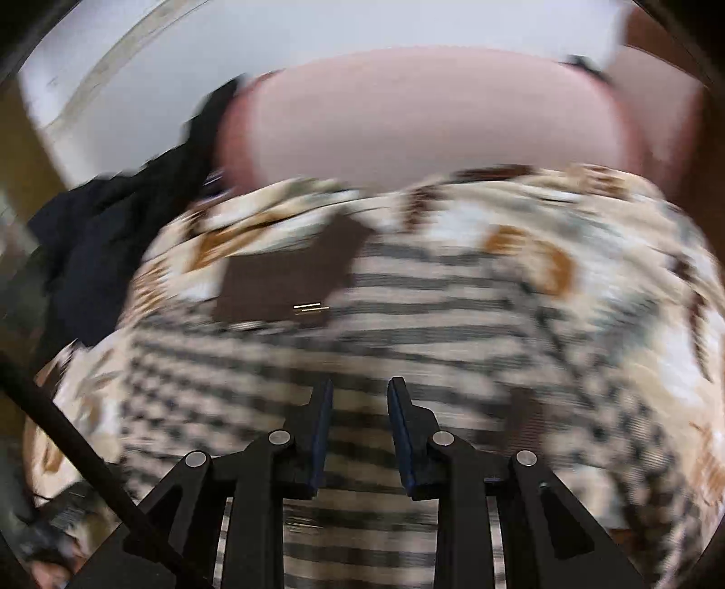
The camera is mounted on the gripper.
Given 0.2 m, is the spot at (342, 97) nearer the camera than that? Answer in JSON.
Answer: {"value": false}
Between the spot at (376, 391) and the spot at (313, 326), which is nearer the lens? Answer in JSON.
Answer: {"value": "spot at (376, 391)"}
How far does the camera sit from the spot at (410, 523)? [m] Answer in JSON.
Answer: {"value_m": 0.142}
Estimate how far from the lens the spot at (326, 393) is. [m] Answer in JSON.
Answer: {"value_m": 0.104}
